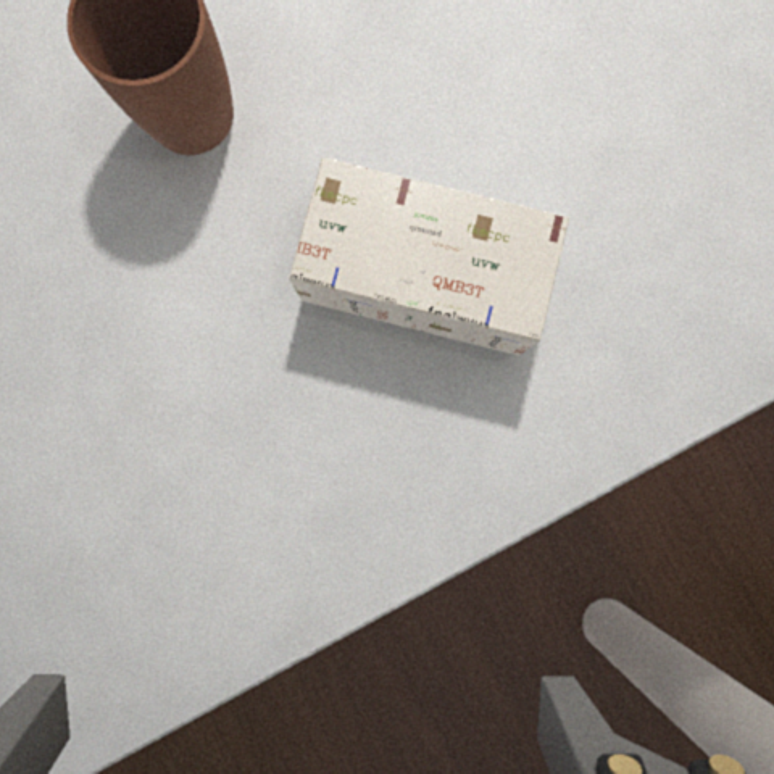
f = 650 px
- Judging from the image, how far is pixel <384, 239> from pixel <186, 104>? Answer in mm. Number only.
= 115
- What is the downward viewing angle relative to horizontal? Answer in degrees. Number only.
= 85
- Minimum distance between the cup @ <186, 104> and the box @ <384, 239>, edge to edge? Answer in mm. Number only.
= 64
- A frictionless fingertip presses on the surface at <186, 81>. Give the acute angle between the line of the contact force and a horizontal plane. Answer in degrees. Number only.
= 1
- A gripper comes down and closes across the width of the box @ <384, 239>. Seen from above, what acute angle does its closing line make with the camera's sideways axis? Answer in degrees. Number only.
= 79
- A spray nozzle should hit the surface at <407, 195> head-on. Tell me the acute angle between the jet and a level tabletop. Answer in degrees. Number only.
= 90
